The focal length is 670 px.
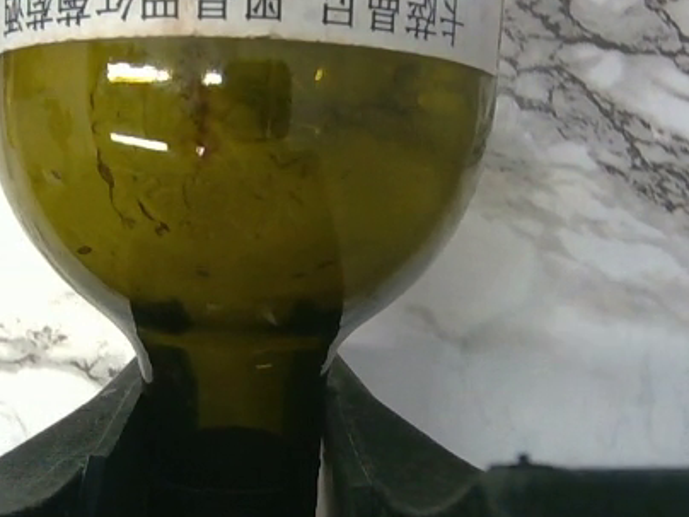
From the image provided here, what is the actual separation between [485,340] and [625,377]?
0.035 metres

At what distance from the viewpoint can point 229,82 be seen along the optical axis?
0.242 feet

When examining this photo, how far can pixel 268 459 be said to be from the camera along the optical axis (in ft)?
0.330

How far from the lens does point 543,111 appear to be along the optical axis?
164 millimetres

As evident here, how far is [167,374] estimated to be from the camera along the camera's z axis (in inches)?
3.86

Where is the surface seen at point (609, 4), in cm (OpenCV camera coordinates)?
(6.0, -5.8, 15.9)

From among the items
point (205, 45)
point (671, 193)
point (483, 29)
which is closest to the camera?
point (205, 45)

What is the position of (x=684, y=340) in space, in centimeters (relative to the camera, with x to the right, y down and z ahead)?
(8.2, 2.0, 17.0)

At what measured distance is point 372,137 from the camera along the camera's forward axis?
0.263ft

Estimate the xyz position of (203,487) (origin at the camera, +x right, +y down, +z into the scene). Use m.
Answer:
(-0.022, 0.035, 0.101)

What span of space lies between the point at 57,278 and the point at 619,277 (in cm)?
14.5

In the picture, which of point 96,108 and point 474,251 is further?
point 474,251

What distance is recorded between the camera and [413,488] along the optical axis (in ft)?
0.237

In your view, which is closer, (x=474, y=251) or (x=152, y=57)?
(x=152, y=57)

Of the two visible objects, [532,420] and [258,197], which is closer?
[258,197]

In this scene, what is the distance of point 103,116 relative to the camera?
0.252 ft

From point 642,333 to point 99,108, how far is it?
0.143m

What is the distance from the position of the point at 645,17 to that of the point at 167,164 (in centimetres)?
12.8

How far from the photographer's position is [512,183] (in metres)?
0.167

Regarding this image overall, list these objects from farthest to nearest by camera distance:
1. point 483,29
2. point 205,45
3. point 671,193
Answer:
point 671,193, point 483,29, point 205,45

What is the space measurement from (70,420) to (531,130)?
12.2cm

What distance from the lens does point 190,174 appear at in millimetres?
77

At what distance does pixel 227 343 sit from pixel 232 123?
0.107ft
